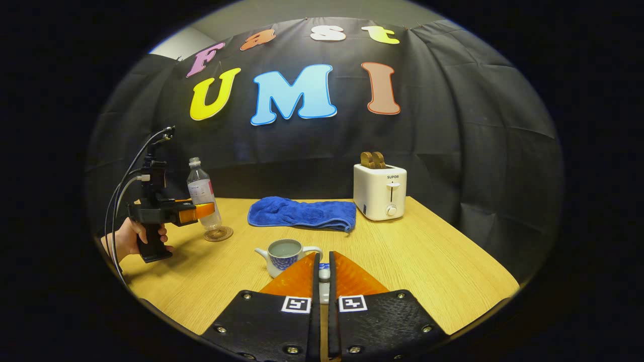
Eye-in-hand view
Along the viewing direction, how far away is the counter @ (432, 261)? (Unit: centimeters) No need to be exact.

22

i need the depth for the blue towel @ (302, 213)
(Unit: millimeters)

476

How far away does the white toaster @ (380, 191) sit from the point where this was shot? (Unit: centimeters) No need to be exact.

41

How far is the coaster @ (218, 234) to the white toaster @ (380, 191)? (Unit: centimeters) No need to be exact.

47

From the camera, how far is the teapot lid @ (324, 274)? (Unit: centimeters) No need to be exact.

10

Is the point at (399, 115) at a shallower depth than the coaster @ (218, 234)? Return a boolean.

False

